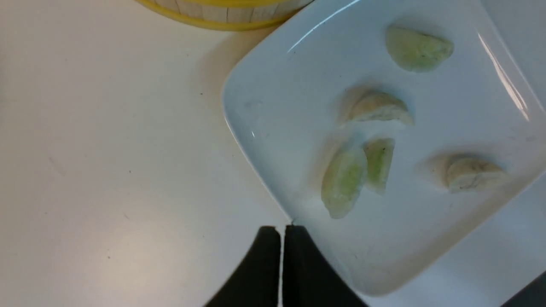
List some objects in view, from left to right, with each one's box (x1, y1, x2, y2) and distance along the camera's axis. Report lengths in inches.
white plastic tray: [223, 0, 546, 295]; 12.5 in
banana slice: [321, 146, 367, 219]; 12.2 in
banana slice: [349, 93, 415, 126]; 12.2 in
banana slice: [364, 139, 395, 195]; 12.7 in
banana slice: [386, 26, 454, 72]; 12.6 in
banana slice: [446, 158, 508, 193]; 12.7 in

